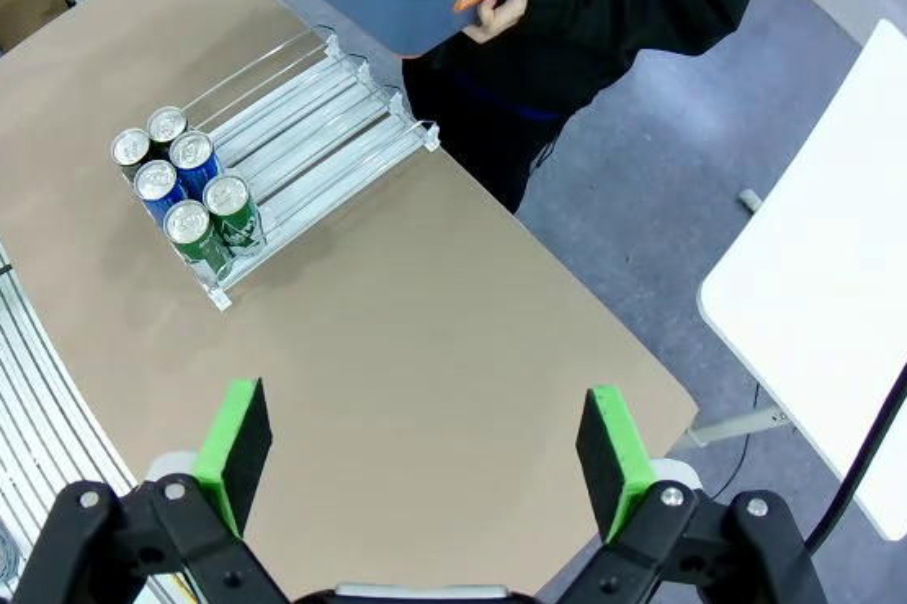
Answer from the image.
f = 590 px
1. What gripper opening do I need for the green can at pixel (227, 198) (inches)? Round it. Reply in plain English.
The green can at pixel (227, 198) is roughly 2 in across.
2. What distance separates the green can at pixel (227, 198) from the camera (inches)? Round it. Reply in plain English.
From where the picture was taken, the green can at pixel (227, 198) is about 24 in away.
